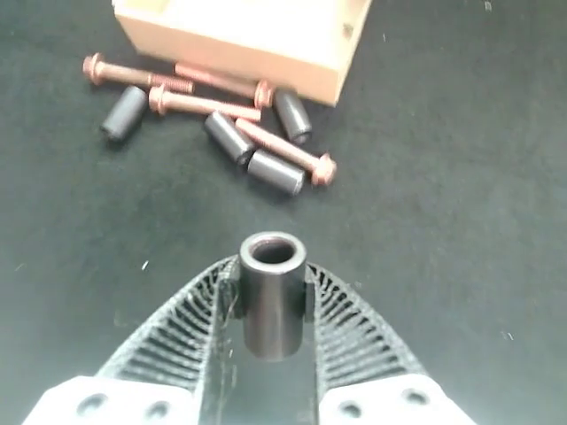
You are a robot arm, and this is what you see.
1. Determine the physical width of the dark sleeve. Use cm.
1.9 cm
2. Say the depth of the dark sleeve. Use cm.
11.2 cm
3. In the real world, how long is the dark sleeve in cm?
4.0 cm
